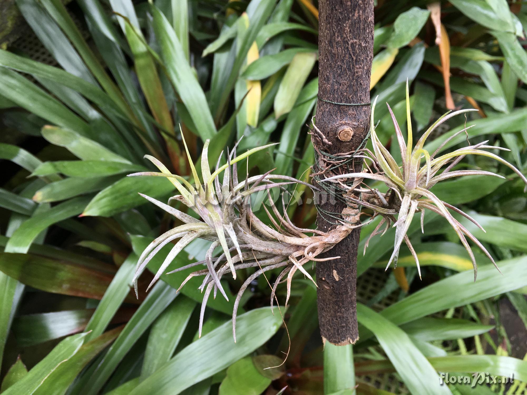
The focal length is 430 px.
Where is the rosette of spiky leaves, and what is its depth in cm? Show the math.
Location: (235, 228)
Endpoints: (142, 194), (332, 258)
Size in the image = √((332 - 142)² + (258 - 194)²) = 200 px
Real size ≈ 11.5 cm
Depth = focal length × real size / size in the image = 430 × 11.5 / 200 = 24.7 cm
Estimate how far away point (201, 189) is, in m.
0.230
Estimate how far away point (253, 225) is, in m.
0.266
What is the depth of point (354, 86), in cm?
26.3
